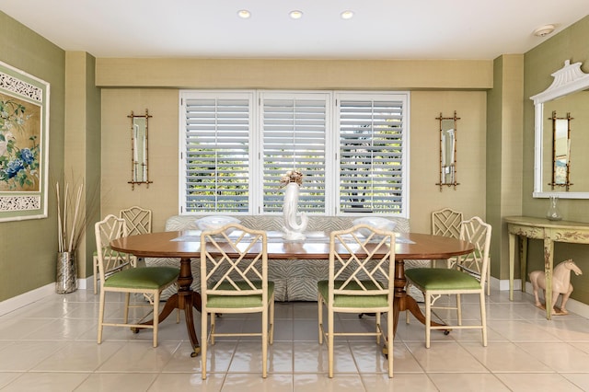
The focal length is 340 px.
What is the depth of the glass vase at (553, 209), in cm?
335.6
